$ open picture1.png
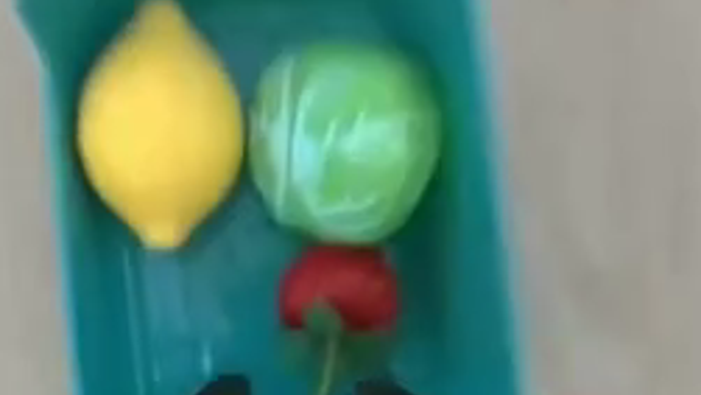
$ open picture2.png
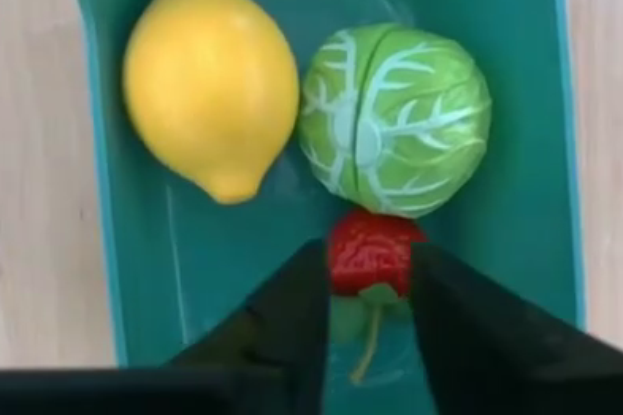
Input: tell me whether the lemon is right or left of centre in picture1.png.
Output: Left
